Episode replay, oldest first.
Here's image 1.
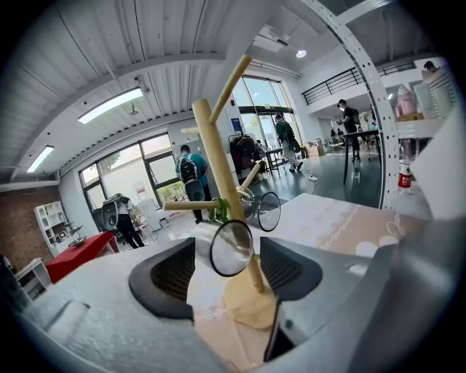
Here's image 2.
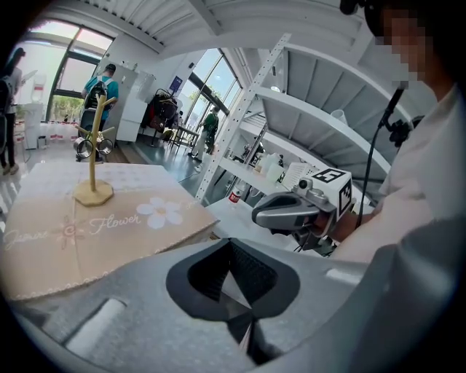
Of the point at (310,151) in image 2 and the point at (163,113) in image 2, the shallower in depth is the point at (310,151) in image 2.
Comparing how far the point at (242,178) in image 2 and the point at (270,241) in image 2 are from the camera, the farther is the point at (270,241) in image 2.
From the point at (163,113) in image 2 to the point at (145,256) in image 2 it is 10.9 ft.
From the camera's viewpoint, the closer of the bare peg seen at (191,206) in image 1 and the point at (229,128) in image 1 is the bare peg seen at (191,206) in image 1.
